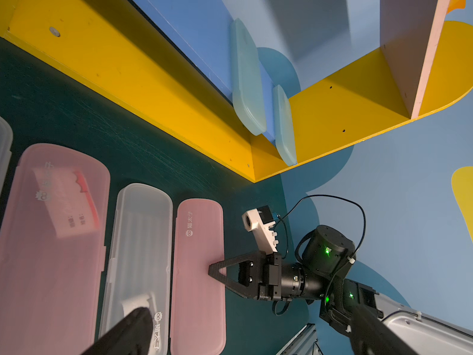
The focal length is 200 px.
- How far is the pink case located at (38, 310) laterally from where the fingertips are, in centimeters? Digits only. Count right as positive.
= -18.3
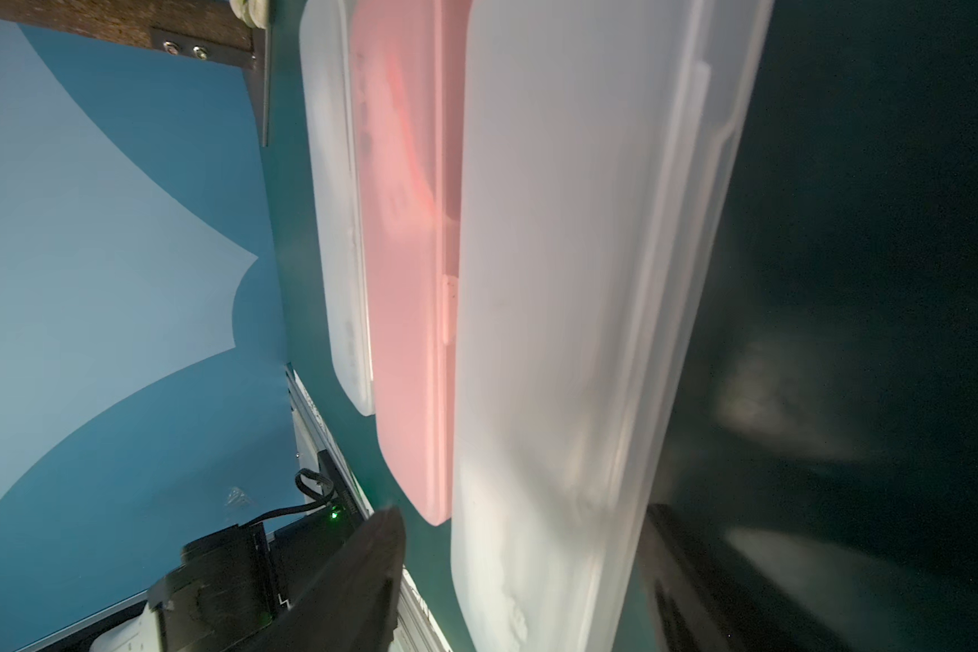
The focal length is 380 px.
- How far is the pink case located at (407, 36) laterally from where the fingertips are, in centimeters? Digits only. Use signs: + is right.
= -4.1
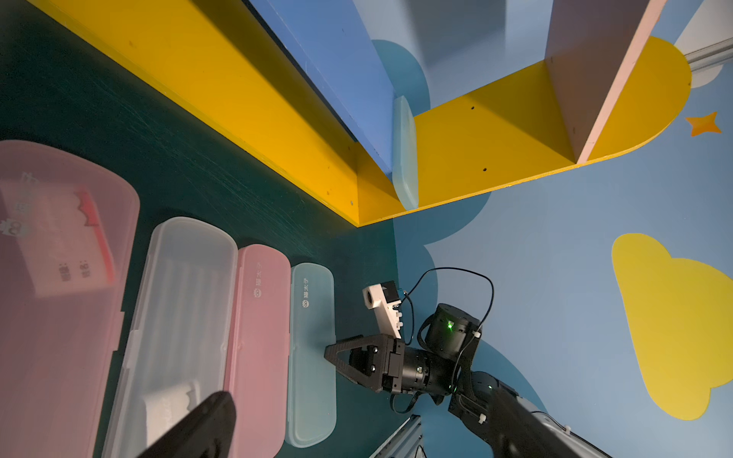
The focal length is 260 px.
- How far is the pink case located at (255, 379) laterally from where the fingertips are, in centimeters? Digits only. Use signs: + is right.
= -11.2
